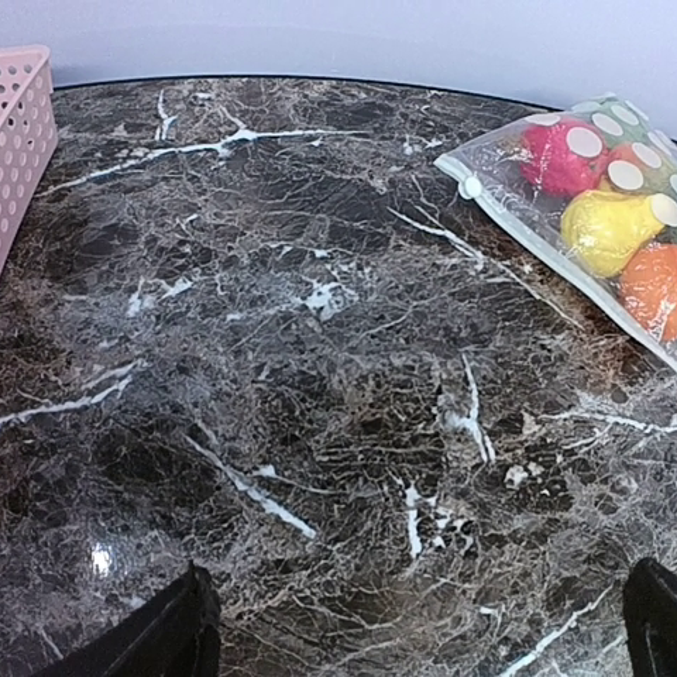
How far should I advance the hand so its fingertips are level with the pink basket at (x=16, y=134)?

That'd be 18.5 cm.

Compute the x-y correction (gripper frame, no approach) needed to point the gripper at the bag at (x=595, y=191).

The gripper should go 13.6 cm right and 5.3 cm up.

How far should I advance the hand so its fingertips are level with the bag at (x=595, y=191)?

That'd be 29.6 cm.

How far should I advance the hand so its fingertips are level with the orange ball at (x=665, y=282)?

That'd be 24.5 cm.

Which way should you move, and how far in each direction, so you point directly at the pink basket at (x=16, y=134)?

Move 25.5 cm left and 11.9 cm up.

